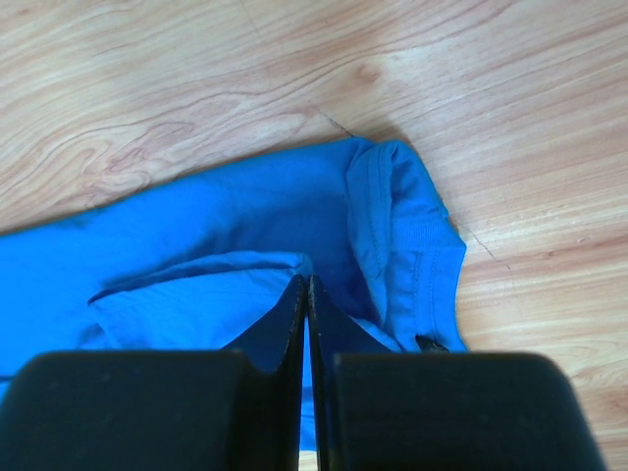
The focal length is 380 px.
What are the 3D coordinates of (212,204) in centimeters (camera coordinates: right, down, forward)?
(-4.8, -1.4, 18.6)

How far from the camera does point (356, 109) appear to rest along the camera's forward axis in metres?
0.161

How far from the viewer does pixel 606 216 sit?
6.93 inches

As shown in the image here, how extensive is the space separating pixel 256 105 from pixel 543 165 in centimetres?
12.9

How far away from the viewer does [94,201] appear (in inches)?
7.94

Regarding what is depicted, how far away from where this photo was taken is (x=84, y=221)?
0.202 meters

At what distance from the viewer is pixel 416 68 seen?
150mm

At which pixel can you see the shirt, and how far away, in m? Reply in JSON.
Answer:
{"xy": [196, 284], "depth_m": 0.211}

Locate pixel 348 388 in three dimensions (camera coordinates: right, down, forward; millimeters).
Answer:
(3, 13, 33)

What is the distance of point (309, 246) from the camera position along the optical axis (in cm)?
19.3

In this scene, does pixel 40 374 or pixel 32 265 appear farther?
pixel 32 265

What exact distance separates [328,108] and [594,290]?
170 mm

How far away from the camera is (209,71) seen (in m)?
0.159

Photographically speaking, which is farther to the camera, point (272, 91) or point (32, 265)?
point (32, 265)

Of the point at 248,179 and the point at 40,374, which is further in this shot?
the point at 248,179

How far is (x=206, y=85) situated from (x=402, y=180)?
3.69 inches

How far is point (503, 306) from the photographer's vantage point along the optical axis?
21.1 cm

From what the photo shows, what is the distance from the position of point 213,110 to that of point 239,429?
0.158 meters
